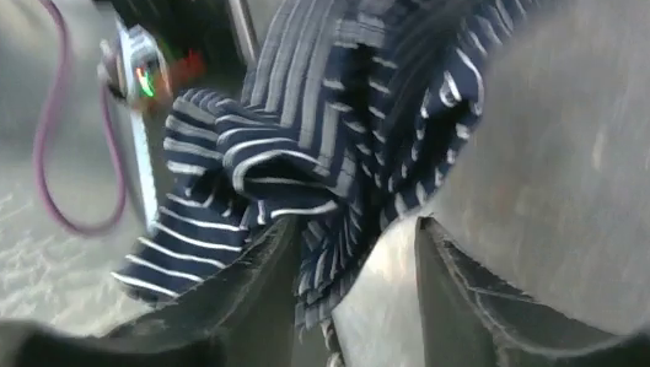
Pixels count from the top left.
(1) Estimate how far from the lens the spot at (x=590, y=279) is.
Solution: The z-distance from the camera to the spot at (x=590, y=279) is 13 in.
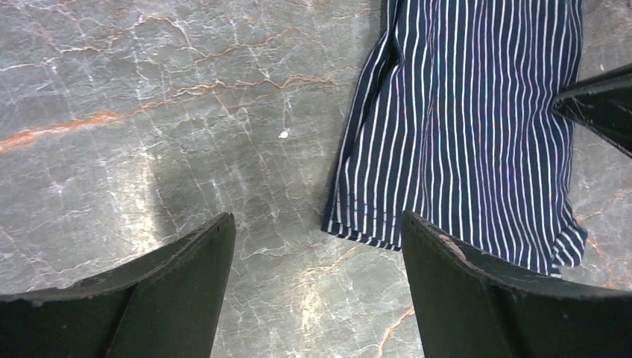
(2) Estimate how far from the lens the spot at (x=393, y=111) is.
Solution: The z-distance from the camera to the spot at (x=393, y=111) is 8 in.
